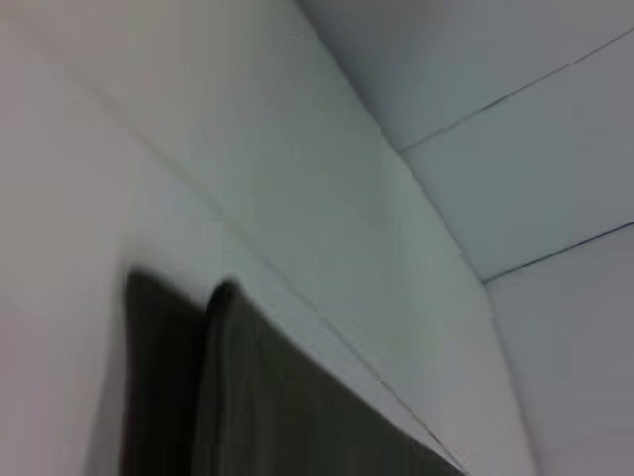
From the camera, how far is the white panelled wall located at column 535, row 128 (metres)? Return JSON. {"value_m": 1.016}
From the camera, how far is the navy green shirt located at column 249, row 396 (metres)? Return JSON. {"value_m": 0.330}
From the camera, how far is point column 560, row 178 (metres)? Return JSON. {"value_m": 1.085}
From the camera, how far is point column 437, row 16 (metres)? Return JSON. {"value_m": 0.874}
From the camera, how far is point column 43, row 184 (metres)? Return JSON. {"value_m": 0.269}
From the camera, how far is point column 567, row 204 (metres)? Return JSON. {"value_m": 1.124}
